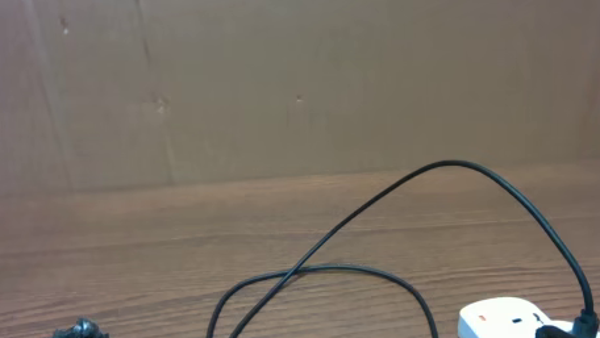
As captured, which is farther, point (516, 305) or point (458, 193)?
point (458, 193)

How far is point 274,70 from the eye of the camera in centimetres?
59.0

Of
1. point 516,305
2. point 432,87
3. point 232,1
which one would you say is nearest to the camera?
point 516,305

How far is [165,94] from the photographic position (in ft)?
1.971

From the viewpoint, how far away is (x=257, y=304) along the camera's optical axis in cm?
38.4

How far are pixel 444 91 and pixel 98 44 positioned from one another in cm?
47.1

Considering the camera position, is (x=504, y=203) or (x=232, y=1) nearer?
(x=504, y=203)

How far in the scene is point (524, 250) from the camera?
0.429 metres

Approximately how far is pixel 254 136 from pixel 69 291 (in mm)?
306

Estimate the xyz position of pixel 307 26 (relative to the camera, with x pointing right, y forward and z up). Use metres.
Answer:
(0.010, 0.570, 0.186)

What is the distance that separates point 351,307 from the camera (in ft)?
1.219

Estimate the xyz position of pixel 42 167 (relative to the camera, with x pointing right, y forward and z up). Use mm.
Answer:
(-371, 637, 1)

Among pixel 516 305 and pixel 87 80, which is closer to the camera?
pixel 516 305

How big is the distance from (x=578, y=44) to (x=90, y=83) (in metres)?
0.672

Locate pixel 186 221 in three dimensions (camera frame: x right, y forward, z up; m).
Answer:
(-0.141, 0.538, -0.066)

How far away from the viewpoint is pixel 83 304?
40.3 cm

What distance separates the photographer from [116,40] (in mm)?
576

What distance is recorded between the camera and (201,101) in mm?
605

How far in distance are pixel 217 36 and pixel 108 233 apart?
0.285m

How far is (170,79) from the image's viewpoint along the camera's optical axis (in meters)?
0.594

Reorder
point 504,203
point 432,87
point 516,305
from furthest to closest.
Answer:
point 432,87 → point 504,203 → point 516,305

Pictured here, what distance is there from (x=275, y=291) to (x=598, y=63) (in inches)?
21.78

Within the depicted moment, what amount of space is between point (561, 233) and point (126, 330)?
45.2 cm
